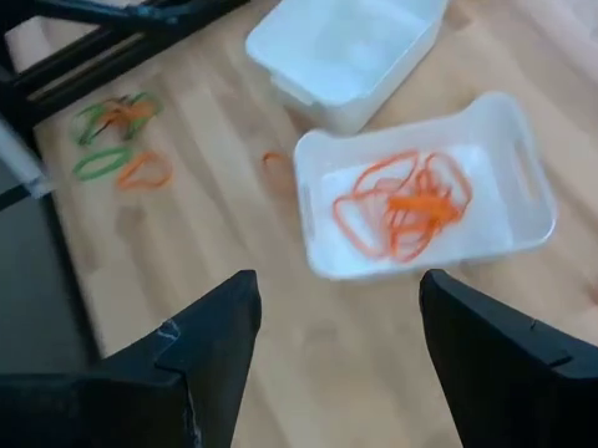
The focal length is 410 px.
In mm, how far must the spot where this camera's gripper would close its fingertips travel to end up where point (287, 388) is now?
309

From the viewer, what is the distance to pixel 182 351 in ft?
0.21

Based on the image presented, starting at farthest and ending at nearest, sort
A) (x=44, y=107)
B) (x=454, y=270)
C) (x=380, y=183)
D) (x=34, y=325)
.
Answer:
(x=34, y=325) → (x=44, y=107) → (x=380, y=183) → (x=454, y=270)

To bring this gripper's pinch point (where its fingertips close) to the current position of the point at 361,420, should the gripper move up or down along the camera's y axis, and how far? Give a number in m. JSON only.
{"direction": "down", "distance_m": 0.158}

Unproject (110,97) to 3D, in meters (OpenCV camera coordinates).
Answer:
(-0.248, -0.167, 0.537)

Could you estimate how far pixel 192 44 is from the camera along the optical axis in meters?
0.54

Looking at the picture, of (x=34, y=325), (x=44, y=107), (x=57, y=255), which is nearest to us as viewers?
(x=57, y=255)

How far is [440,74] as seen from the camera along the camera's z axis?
1.479ft

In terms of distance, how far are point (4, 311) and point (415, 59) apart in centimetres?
156.2

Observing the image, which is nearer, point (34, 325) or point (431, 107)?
point (431, 107)

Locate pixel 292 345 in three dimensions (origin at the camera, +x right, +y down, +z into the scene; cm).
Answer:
(-0.6, 11.8, 39.5)

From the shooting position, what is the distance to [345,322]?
392 millimetres

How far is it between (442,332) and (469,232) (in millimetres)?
327

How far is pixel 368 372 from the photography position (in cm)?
37.4

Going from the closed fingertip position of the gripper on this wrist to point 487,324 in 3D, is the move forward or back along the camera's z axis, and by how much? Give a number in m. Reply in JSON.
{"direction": "back", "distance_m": 0.035}

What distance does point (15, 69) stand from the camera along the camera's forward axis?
0.59 metres

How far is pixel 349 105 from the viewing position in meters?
0.42

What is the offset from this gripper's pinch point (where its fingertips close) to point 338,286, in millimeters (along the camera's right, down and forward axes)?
(26, 44, 294)

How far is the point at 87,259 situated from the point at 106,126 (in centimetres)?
17.5

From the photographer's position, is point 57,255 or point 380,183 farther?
point 57,255

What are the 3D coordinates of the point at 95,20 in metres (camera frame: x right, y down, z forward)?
(-0.236, -0.237, 0.472)

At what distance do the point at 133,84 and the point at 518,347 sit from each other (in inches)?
22.61

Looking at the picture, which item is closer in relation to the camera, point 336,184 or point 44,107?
point 336,184

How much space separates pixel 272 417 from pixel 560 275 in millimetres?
297

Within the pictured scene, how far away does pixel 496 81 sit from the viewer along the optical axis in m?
0.43

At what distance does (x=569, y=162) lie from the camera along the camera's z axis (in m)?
0.39

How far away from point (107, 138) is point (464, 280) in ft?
1.48
